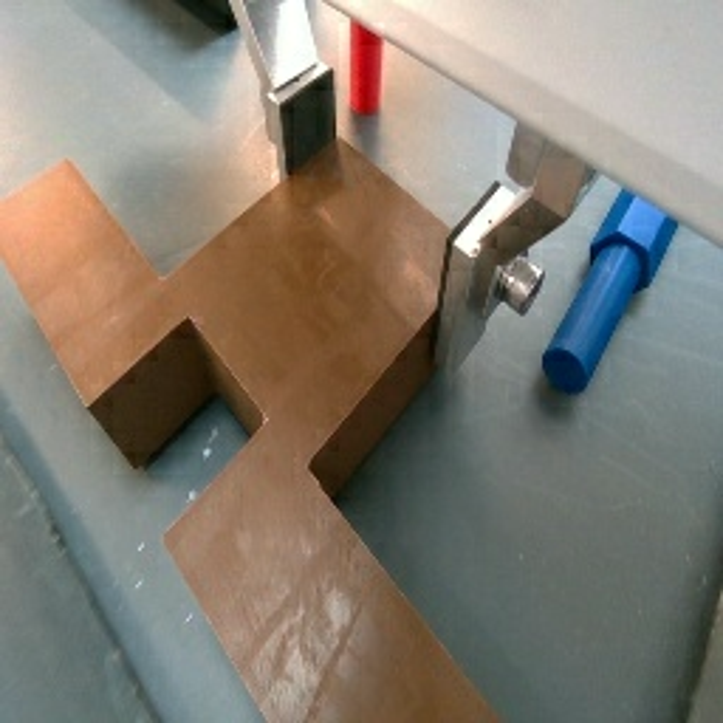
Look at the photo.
- Has point [659, 357] got more than 22 centimetres of space between it and the camera? Format: JSON
- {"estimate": false}
- Determine whether the blue peg at pixel [608, 283] is located at a distance greater than 7.1 centimetres from the camera. Format: JSON
- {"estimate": true}
- How far away does point [611, 662] sit from the point where this was shot in centimetres? Format: JSON
- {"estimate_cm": 11.7}
- Point [670, 379] or point [323, 453], farther from camera? Format: JSON
- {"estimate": "point [670, 379]"}
- How much distance separates the camera from point [49, 385] in centimetres? Format: JSON
- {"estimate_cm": 15.2}
- From point [659, 357], how far is the blue peg at pixel [608, 283] in centimetres? Format: JSON
- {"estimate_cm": 3.1}
- Which of point [326, 190] and point [405, 504] is at the greater distance from the camera? Format: JSON
- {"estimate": "point [326, 190]"}
